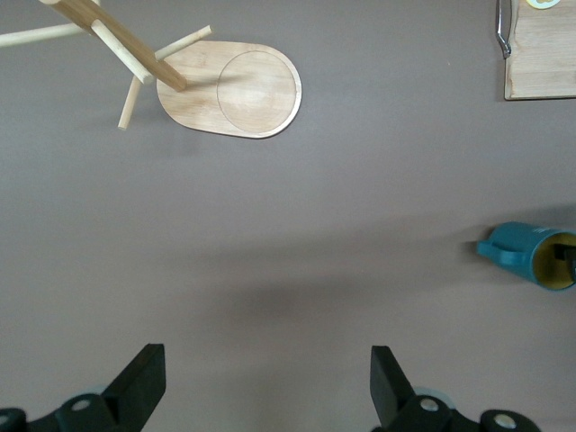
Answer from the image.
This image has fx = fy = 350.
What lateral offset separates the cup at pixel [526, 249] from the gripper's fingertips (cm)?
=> right 31.8 centimeters
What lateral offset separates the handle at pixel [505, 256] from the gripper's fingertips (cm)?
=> right 30.6 centimeters
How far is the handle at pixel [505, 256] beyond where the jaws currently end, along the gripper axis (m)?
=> about 0.314 meters
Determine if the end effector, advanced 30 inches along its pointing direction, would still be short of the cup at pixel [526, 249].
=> no
